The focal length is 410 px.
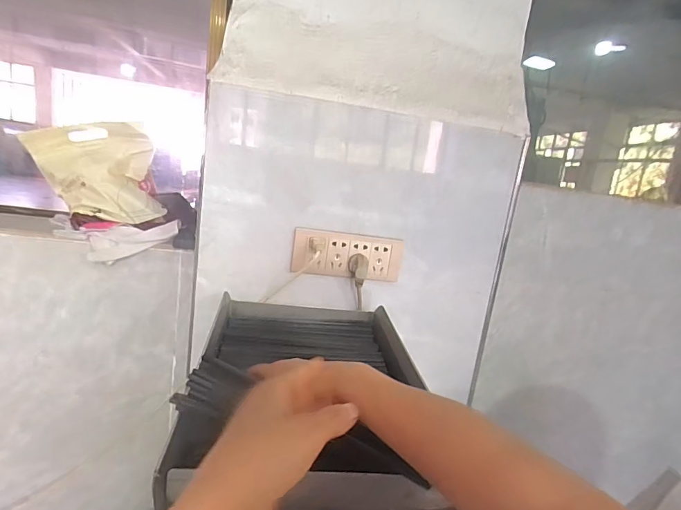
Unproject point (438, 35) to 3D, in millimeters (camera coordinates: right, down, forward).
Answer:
(163, -365, 677)

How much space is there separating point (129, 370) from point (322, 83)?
641 millimetres

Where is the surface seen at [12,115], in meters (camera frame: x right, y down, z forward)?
(-0.872, -0.370, 1.083)

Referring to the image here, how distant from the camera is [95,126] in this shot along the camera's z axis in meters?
0.766

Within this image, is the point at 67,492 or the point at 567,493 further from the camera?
the point at 67,492

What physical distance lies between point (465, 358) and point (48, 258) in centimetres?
78.2

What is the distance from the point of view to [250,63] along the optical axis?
0.627m

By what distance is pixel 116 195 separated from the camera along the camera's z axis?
742 millimetres

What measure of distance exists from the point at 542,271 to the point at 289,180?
1.971ft

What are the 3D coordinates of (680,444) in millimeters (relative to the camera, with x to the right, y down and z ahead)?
(790, 439, 947)

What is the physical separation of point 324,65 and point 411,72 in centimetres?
14.5

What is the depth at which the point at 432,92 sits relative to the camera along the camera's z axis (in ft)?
2.250

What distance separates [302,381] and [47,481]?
0.817 meters

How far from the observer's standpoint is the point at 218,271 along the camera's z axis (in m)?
0.677

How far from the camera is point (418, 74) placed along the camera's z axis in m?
0.679

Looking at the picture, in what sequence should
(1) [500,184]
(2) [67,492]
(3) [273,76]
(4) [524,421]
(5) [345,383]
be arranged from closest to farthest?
(5) [345,383], (3) [273,76], (1) [500,184], (2) [67,492], (4) [524,421]

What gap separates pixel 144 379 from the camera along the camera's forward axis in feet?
2.614

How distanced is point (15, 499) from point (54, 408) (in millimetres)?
201

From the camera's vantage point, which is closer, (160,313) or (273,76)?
(273,76)

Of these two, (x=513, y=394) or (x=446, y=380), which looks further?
(x=513, y=394)

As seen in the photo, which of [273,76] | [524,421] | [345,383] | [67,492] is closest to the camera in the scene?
[345,383]

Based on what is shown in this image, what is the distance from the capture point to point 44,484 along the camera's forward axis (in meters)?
0.794

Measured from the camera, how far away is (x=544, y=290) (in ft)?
3.002
